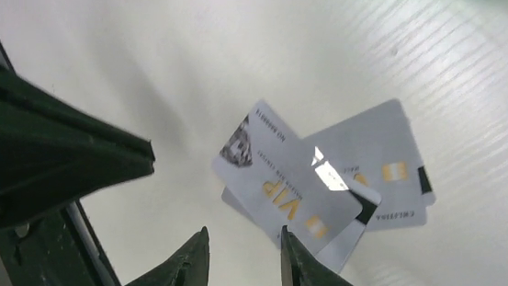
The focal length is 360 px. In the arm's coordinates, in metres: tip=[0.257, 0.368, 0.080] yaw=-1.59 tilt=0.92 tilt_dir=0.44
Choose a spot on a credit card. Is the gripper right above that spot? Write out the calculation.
Credit card: pixel (263, 163)
Where the gripper would land: (304, 219)
Offset right in the image ≈ -0.027 m
Offset up in the image ≈ 0.032 m
Image right, in the arm's axes = (cos(yaw), sin(yaw)) = (cos(-1.59), sin(-1.59)) = (-0.019, -1.000)
Image up, in the arm's axes = (-sin(yaw), cos(yaw)) = (1.000, -0.019)
Move = offset right × image right + offset up × image up = -0.027 × (-0.019, -1.000) + 0.032 × (1.000, -0.019) = (0.033, 0.026) m
Target = tip + move = (0.257, 0.368) + (0.033, 0.026) = (0.290, 0.394) m
Length of the move = √(0.033² + 0.026²) = 0.042 m
Lined up (within 0.02 m)? 0.042 ≥ 0.02, so no
